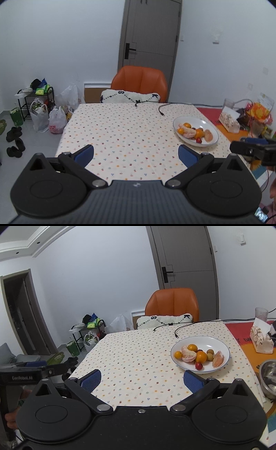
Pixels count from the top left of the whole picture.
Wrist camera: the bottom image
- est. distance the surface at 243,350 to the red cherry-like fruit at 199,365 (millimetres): 230
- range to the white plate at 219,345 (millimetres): 413
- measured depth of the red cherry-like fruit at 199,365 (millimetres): 360
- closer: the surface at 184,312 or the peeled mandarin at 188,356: peeled mandarin at 188,356
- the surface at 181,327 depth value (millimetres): 667
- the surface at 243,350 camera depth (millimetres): 392
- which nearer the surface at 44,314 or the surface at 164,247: surface at 164,247
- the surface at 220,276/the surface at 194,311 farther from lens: surface at 220,276
